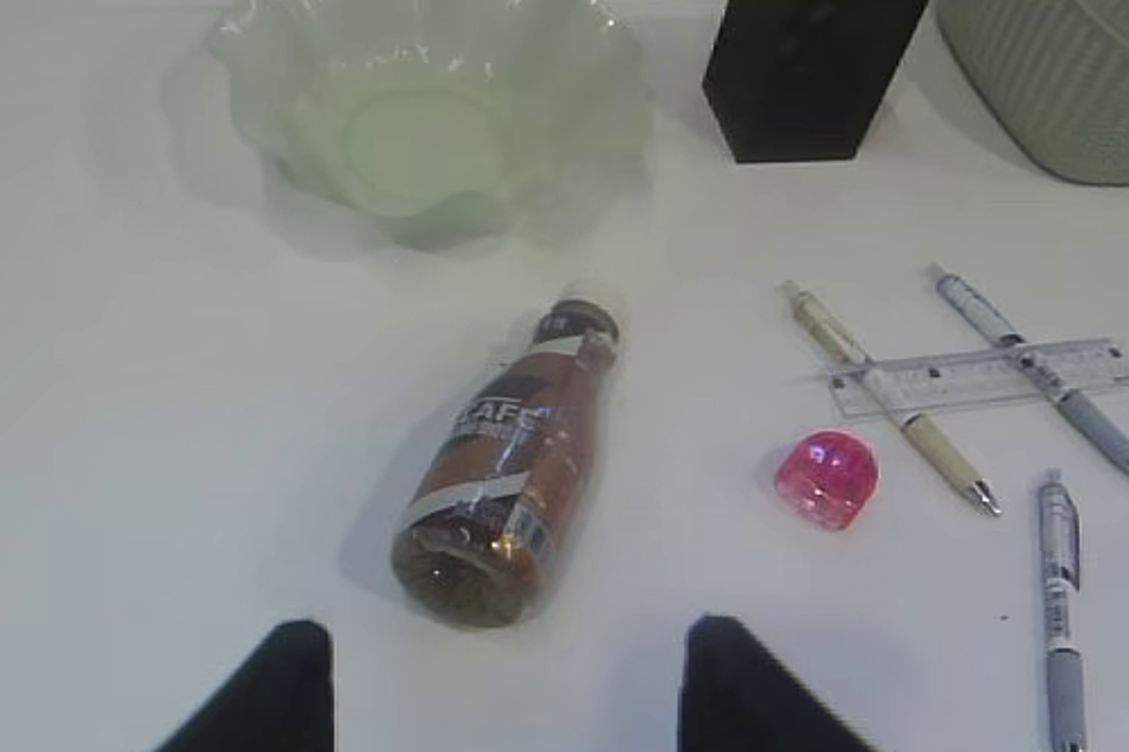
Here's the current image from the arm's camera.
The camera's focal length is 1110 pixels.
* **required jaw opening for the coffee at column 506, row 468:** 0.06 m
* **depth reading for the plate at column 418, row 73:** 0.62 m
